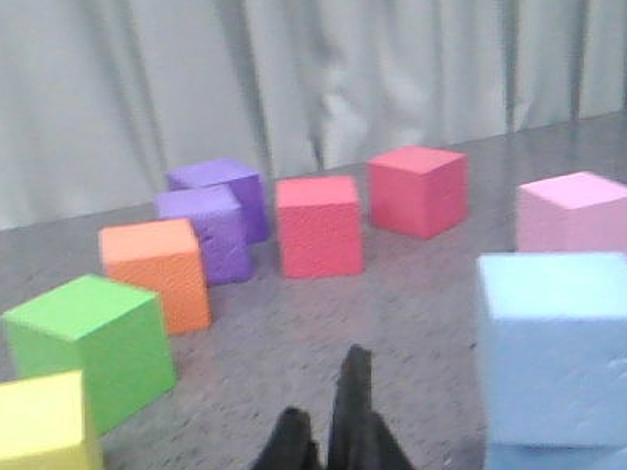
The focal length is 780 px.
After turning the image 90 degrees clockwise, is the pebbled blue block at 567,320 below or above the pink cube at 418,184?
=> Below.
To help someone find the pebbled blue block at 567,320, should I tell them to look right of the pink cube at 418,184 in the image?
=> Yes.
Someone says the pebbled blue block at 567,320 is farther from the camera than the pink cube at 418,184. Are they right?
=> No.
